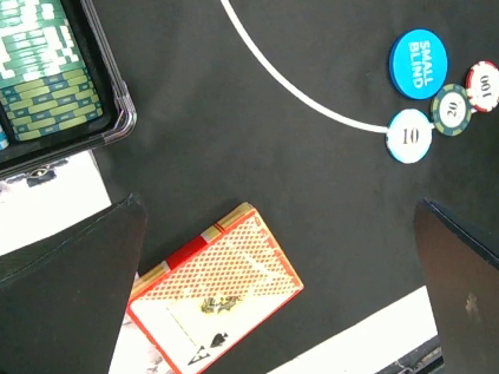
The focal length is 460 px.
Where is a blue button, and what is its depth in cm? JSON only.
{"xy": [419, 63], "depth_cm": 33.7}
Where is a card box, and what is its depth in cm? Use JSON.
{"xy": [215, 294], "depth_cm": 27.1}
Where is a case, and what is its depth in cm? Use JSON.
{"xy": [94, 40], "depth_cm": 21.7}
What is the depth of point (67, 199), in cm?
25.2
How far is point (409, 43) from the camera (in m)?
0.331
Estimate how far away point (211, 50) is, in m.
0.277
